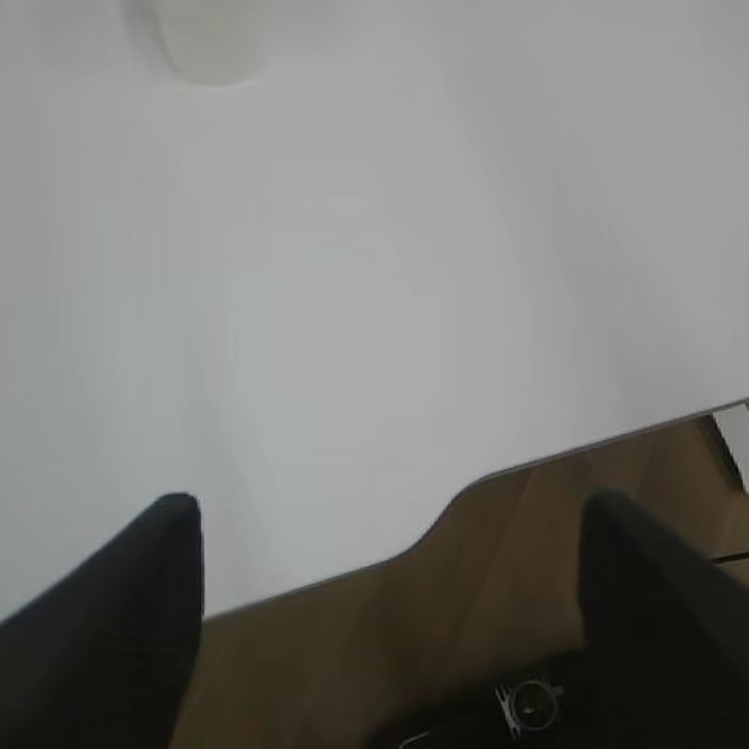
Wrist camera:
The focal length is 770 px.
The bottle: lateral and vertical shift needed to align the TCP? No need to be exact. 4 inches left, then 3 inches up
